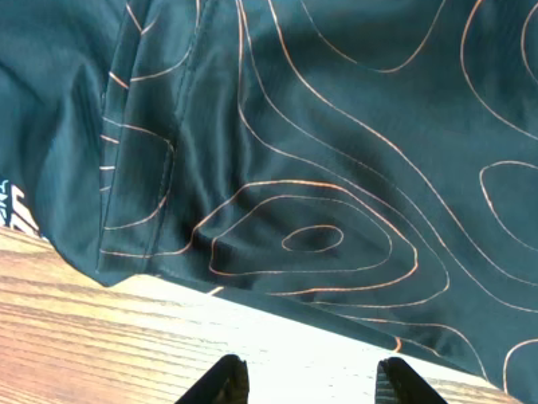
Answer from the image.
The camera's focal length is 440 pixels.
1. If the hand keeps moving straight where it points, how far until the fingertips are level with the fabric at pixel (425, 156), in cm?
8.0
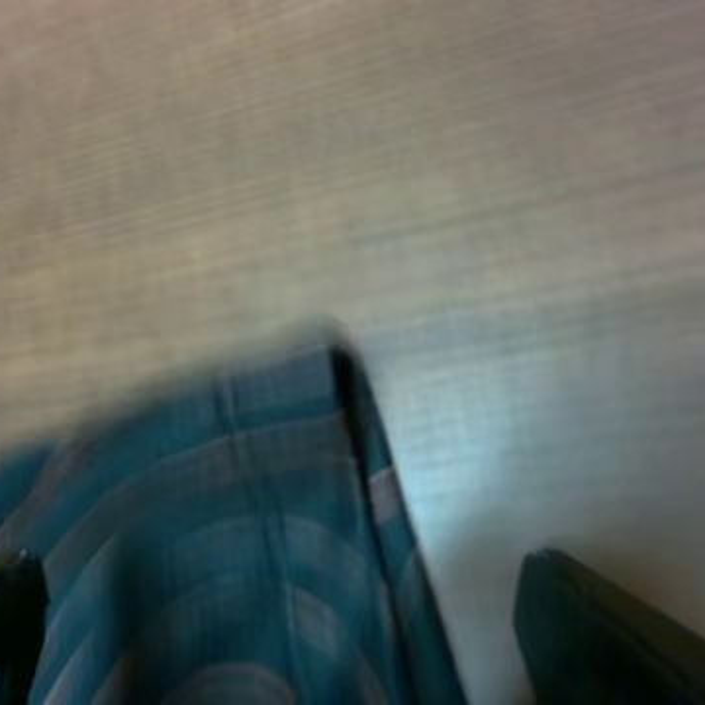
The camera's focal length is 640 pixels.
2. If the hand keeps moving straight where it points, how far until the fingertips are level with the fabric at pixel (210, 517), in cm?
2.4
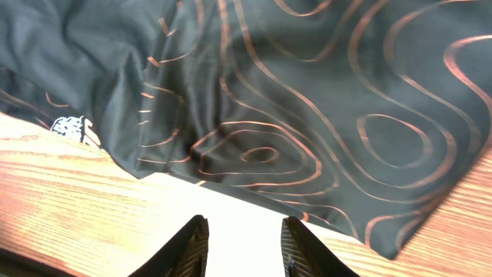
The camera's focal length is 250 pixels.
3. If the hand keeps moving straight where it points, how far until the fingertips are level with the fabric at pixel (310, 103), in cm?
8.0
